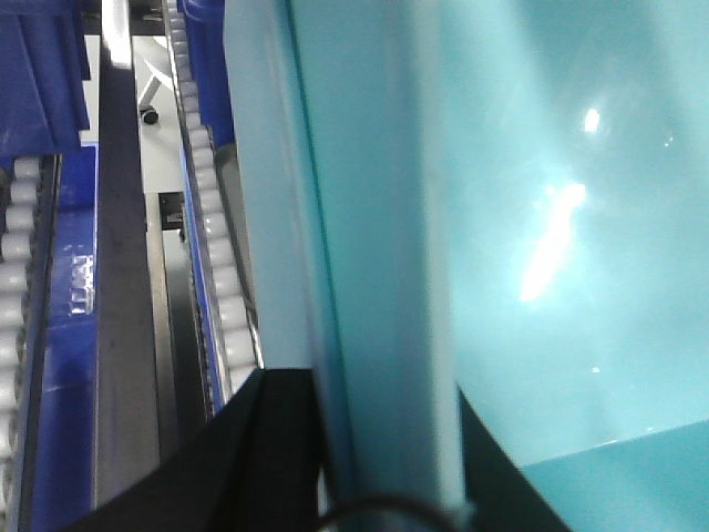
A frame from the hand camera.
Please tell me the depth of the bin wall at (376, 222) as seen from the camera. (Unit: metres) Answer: 0.077 m.
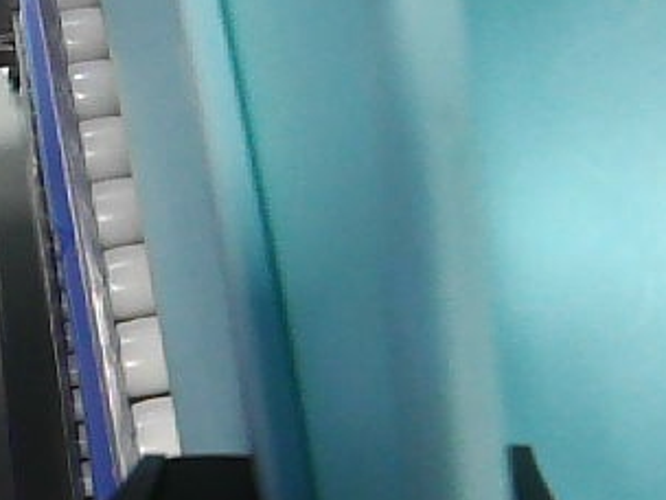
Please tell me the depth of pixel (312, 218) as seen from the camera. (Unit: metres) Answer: 0.088 m.
